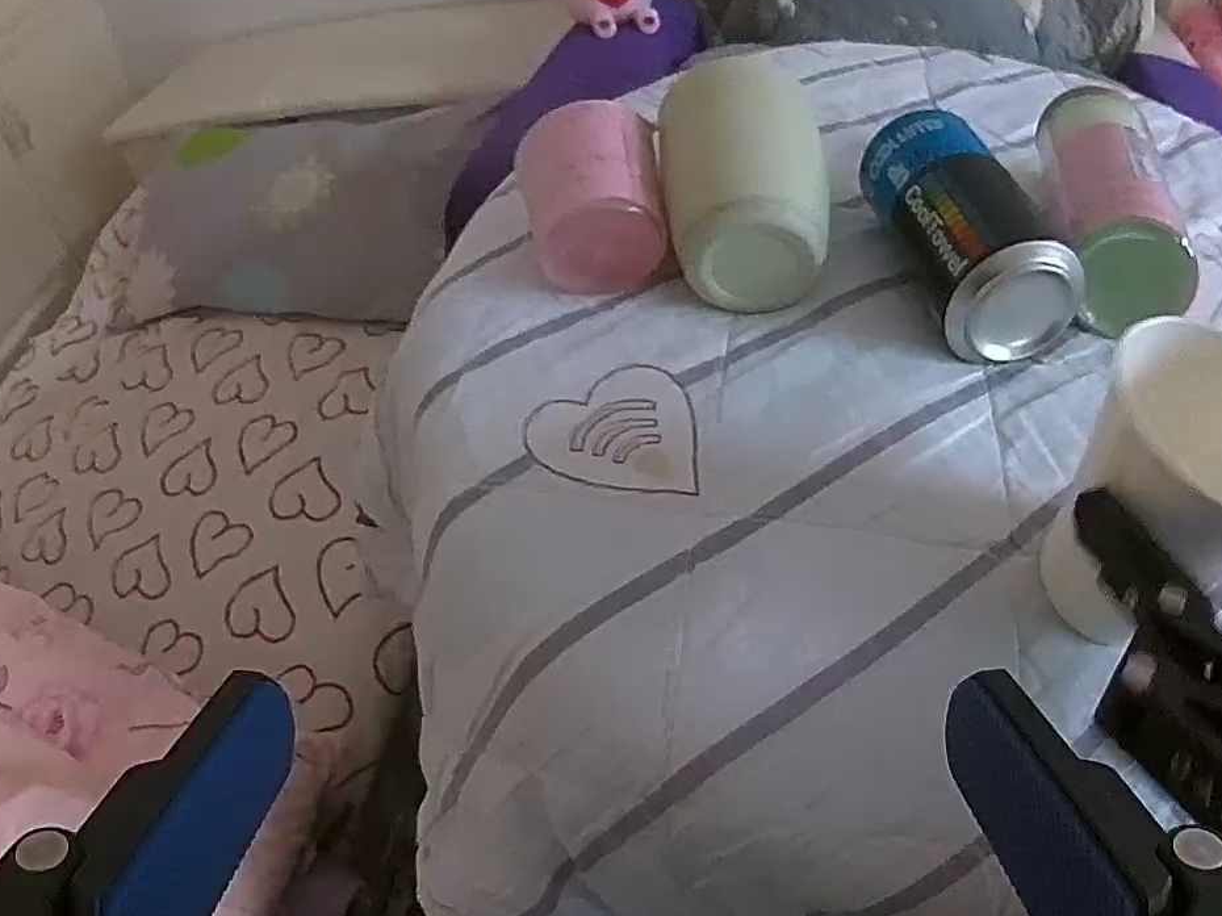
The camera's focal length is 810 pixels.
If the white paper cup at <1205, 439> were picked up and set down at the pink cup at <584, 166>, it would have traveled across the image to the left.
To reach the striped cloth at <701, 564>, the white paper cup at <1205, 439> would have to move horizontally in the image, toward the left.
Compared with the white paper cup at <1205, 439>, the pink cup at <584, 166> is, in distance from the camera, farther.
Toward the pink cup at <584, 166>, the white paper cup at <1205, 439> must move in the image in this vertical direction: up.
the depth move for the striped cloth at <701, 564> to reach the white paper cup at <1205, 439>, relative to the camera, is closer
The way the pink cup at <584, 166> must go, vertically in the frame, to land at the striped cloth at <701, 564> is down.
